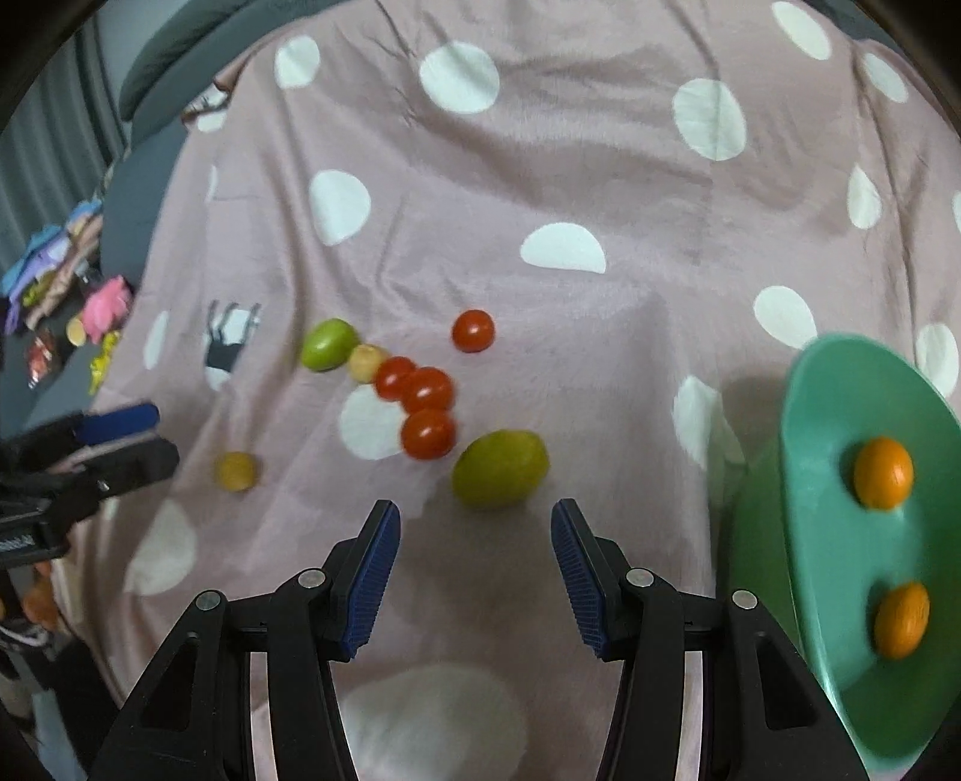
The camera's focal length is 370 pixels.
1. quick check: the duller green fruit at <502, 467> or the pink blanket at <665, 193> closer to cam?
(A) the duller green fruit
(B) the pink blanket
A
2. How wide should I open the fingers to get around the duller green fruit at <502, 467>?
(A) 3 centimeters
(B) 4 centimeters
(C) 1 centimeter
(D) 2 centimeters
B
